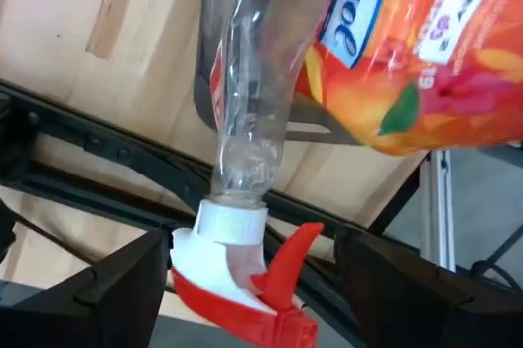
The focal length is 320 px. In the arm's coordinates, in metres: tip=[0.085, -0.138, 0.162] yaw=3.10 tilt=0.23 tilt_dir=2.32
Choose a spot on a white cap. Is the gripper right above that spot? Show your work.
White cap: pixel (228, 224)
Going straight down, the gripper lands at: (233, 178)
Error right in the picture ≈ -0.004 m
Error up in the picture ≈ -0.017 m
Picture right, in the arm's axes = (cos(yaw), sin(yaw)) = (cos(3.10), sin(3.10)) = (-0.999, 0.042)
Picture up, in the arm's axes = (-sin(yaw), cos(yaw)) = (-0.042, -0.999)
Move = error right × picture right + error up × picture up = -0.004 × (-0.999, 0.042) + (-0.017) × (-0.042, -0.999) = (0.005, 0.017) m
New position = tip + move = (0.085, -0.138) + (0.005, 0.017) = (0.090, -0.121) m
Length of the move = √(0.005² + 0.017²) = 0.018 m
Lined up (within 0.02 m)? 0.018 < 0.02, so yes
